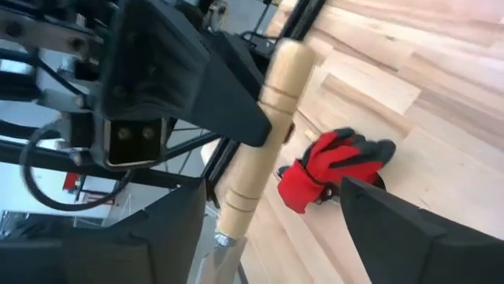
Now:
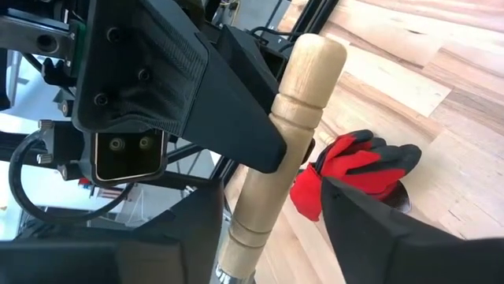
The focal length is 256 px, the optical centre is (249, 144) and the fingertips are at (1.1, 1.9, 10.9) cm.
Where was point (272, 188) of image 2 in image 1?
[261, 160]
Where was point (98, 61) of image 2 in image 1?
[120, 60]
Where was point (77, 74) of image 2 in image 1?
[100, 70]
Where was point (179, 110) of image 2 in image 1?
[184, 99]
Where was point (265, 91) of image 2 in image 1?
[253, 83]
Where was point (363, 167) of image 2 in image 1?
[344, 161]
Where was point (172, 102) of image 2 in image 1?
[179, 92]
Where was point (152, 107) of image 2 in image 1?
[162, 97]
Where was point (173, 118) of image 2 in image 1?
[180, 106]
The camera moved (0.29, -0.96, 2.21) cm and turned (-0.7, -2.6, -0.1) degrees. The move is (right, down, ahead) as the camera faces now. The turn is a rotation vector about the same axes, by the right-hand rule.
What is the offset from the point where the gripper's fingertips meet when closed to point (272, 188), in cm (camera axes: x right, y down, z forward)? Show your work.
Match in image 1: (261, 160)
Lens distortion: small
With the camera's turn undone = (261, 160) rotated by (0.7, 2.6, 0.1) degrees = (273, 157)
Parallax in y = 157 - 188 = -31 px
Pixels from centre = 157 - 144 = 13 px
Depth = (focal length * move down - pixels from centre * move ahead) / parallax = (256 * (-0.96) - 13 * 2.21) / (-31) = (-245.76 - 28.73) / (-31) = -274.49 / (-31) = 8.9 cm
Right of the camera = (x - centre x) * depth / focal length = (272 - 249) * 8.9 / 256 = 0.8 cm
Down from the camera = (y - centre y) * depth / focal length = (188 - 144) * 8.9 / 256 = 1.5 cm
From the fingertips = (right, down, depth) - fingertips = (0.8, 1.5, 8.9) - (1.1, 1.9, 10.9) = (-0.3, -0.4, -2.0) cm
Between the fingers? maybe
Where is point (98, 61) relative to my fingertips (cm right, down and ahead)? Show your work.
Match in image 1: (120, 60)
Lens distortion: small
With the camera's turn undone = (120, 60) rotated by (0.7, 2.6, 0.1) degrees = (134, 58)
Parallax in x = 134 - 98 = 36 px
Pixels from centre = 134 - 249 = -115 px
Depth = (focal length * move right - pixels from centre * move ahead) / parallax = (256 * 0.29 - (-115) * 2.21) / 36 = (74.24 - (-254.15)) / 36 = 328.39 / 36 = 9.1 cm
Right of the camera = (x - centre x) * depth / focal length = (98 - 249) * 9.1 / 256 = -5.4 cm
Down from the camera = (y - centre y) * depth / focal length = (61 - 144) * 9.1 / 256 = -3.0 cm
From the fingertips = (right, down, depth) - fingertips = (-5.4, -3.0, 9.1) - (1.1, 1.9, 10.9) = (-6.5, -4.9, -1.8) cm
Between the fingers? no
